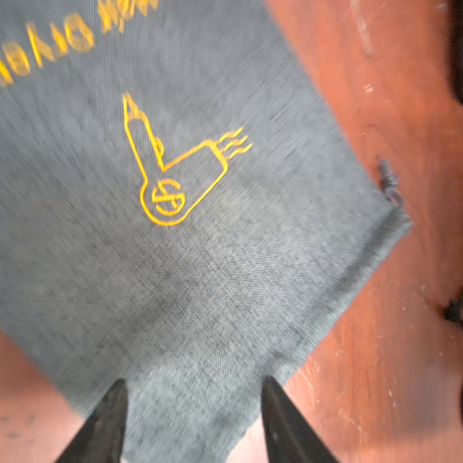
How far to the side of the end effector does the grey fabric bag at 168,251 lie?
Left by 1.5 centimetres.
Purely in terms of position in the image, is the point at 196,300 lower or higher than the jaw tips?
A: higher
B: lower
A
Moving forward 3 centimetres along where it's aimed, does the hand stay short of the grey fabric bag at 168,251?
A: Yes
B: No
A
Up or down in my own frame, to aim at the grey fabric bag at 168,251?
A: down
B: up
B
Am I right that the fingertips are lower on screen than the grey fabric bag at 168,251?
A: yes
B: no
A
